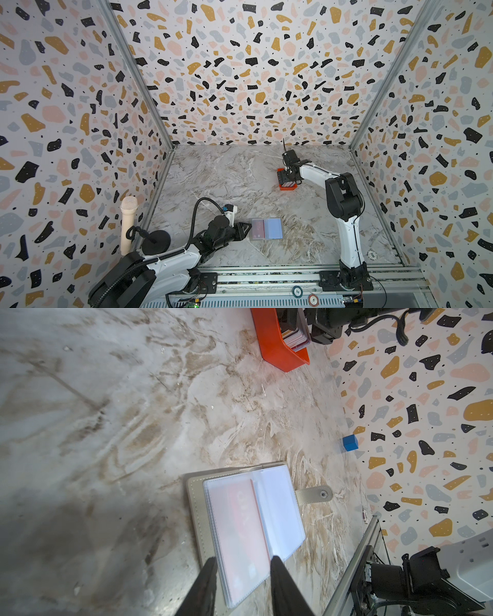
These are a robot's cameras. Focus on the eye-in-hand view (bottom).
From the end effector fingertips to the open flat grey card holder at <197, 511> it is 5.8 cm.
